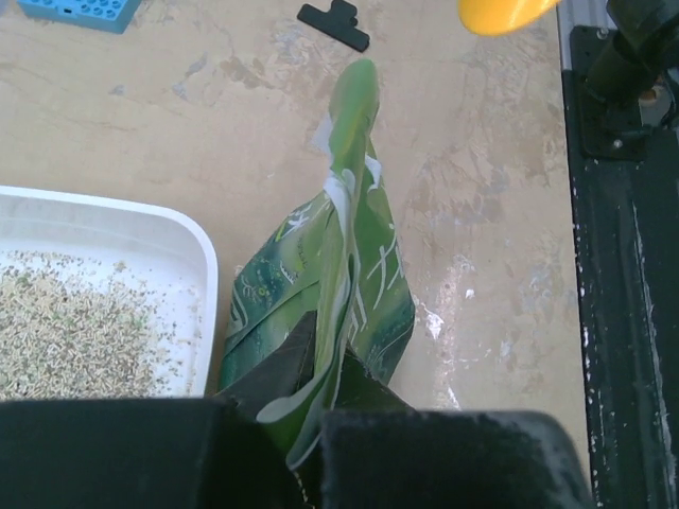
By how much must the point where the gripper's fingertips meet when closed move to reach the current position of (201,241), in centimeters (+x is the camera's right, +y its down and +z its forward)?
(-10.5, -3.7, 17.3)

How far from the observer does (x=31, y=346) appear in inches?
14.32

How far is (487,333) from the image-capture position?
387 mm

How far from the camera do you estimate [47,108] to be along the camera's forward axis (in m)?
0.459

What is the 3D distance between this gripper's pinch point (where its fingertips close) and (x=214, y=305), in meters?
0.183

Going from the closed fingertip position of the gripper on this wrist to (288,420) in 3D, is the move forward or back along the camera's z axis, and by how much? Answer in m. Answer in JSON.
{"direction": "back", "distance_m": 0.083}

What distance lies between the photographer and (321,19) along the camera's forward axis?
1.691 ft

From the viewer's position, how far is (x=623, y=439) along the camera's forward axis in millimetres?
353

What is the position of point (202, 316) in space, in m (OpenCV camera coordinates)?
(-0.132, 0.054, 0.378)

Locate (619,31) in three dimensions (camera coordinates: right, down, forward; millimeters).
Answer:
(289, -240, 434)

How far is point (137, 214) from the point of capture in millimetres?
334

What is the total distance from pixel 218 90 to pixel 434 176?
0.880 ft

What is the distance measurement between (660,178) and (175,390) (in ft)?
1.774

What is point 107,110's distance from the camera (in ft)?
1.512

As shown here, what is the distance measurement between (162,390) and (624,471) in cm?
39.8

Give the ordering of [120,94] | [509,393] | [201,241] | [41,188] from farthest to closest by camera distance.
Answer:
[120,94] → [41,188] → [509,393] → [201,241]

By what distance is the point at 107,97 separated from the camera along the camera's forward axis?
0.468m

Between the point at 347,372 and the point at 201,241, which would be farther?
the point at 201,241

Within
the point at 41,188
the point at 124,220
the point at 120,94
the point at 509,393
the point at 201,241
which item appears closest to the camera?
the point at 201,241

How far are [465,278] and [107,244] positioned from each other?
1.122 feet

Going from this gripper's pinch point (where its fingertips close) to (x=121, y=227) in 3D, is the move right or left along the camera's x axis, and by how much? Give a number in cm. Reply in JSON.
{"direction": "left", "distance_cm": 18.6}

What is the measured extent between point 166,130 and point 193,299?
201mm

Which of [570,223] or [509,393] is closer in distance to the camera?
[509,393]

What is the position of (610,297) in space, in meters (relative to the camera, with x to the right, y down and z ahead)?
(0.258, 0.039, 0.400)

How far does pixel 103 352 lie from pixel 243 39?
0.392m

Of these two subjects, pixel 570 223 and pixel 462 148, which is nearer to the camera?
pixel 570 223

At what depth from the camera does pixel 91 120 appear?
17.94 inches
